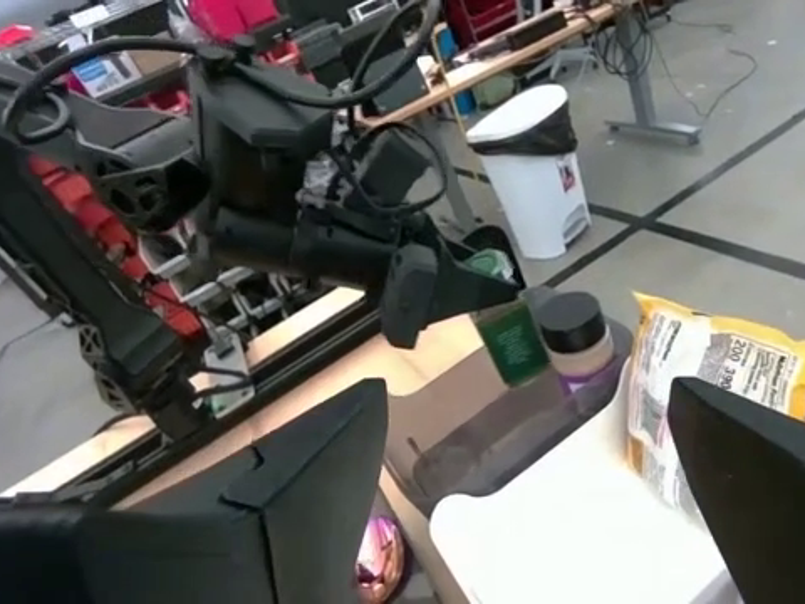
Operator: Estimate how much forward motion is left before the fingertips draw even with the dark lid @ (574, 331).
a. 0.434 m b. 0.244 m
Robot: b. 0.244 m
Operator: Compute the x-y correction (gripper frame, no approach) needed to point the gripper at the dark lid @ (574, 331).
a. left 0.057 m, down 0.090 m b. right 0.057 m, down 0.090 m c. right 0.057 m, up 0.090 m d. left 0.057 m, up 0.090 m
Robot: b. right 0.057 m, down 0.090 m
